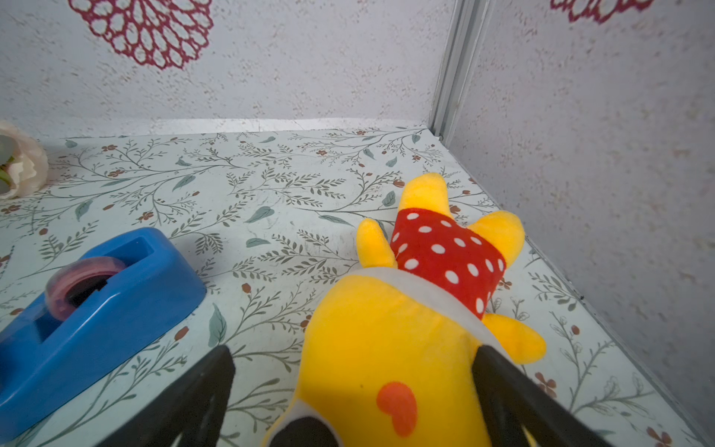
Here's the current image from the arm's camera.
Lining my fingers up with the tape roll takes a sideways move of 16 cm left.
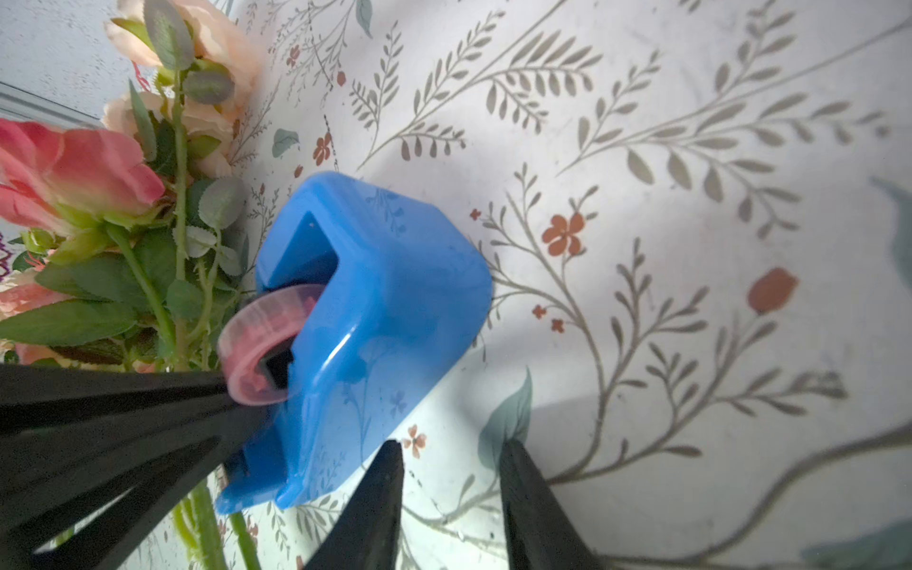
Lining my fingers up with the tape roll takes a sideways move of 5 cm left.
